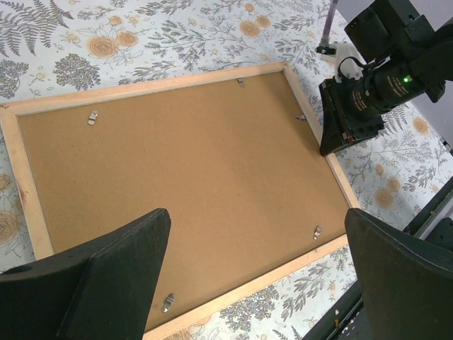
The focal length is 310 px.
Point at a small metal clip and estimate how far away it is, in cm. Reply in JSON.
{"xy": [168, 301], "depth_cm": 36.9}
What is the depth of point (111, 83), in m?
0.45
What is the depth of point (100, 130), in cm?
41.6
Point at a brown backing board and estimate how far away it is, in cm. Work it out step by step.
Pixel: (202, 150)
Edge pixels: (49, 237), (310, 108)
Size in pixels = sqrt((310 - 49)^2 + (237 - 108)^2) = 291 px
Physical size ≈ 43.6 cm
Distance = focal length * physical size / size in pixels = 310 * 43.6 / 291 = 46.4 cm
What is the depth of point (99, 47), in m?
0.46
